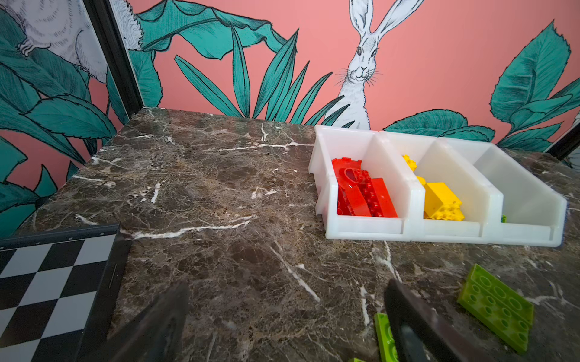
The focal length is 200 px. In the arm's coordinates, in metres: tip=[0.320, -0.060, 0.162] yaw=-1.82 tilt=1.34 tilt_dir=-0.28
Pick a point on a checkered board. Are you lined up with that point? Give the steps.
Checkered board: pixel (47, 288)
Where the gripper would land if lowered straight down: below the picture
Error right in the picture ≈ -0.193 m
Error up in the picture ≈ 0.040 m
Picture right, in the arm's axes = (cos(yaw), sin(yaw)) = (cos(-1.82), sin(-1.82)) = (-0.247, -0.969)
Picture up, in the arm's axes = (-sin(yaw), cos(yaw)) = (0.969, -0.247)
Move = error right * picture right + error up * picture up = -0.193 * (-0.247, -0.969) + 0.040 * (0.969, -0.247) = (0.086, 0.177) m
Goal = tip + move = (0.320, -0.060) + (0.086, 0.177) = (0.406, 0.117) m
Length of the move = sqrt(0.086^2 + 0.177^2) = 0.197 m
Lined up (within 0.02 m)? 0.197 >= 0.02, so no
